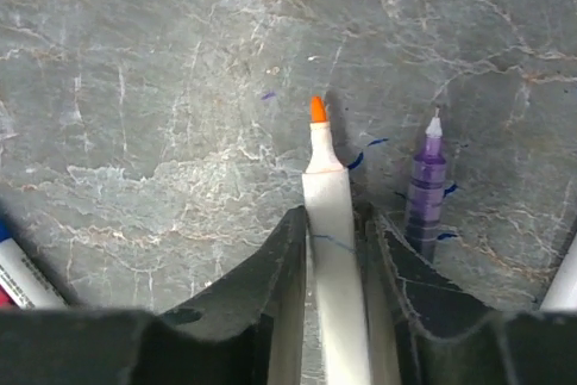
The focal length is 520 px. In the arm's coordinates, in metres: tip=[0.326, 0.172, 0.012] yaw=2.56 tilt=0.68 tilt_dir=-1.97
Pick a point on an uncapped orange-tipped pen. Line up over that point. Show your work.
Uncapped orange-tipped pen: at (323, 160)
Where the gripper would land: (336, 218)
Offset right in the image: about -0.003 m
Offset up in the image: about 0.019 m
Image right, in the arm's axes = (cos(yaw), sin(yaw)) = (cos(2.56), sin(2.56)) = (-0.836, 0.549)
Image up, in the arm's axes = (-sin(yaw), cos(yaw)) = (-0.549, -0.836)
Move = offset right * image right + offset up * image up = -0.003 * (-0.836, 0.549) + 0.019 * (-0.549, -0.836) = (-0.008, -0.018) m
Goal = tip + move = (0.326, 0.172) + (-0.008, -0.018) = (0.318, 0.154) m
Length of the move = sqrt((-0.008)^2 + (-0.018)^2) = 0.01970 m
Lined up before the move (within 0.02 m)? 0.01970 < 0.02, so yes
